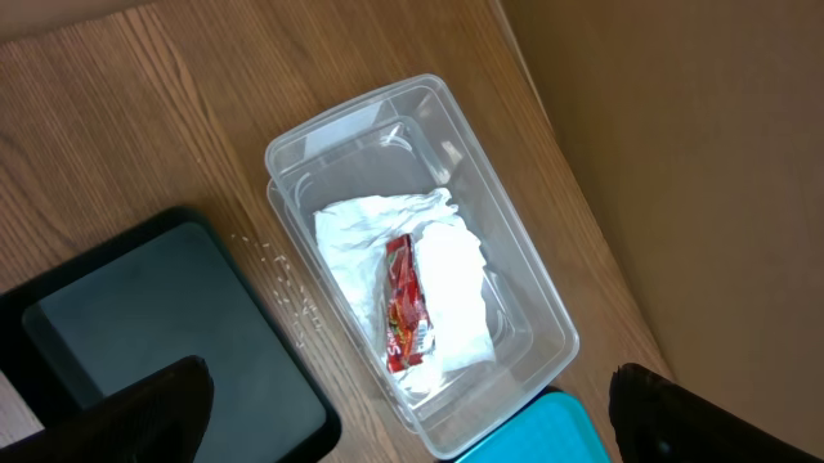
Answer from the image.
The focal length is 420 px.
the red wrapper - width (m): 0.038
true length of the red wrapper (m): 0.130
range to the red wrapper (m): 0.410
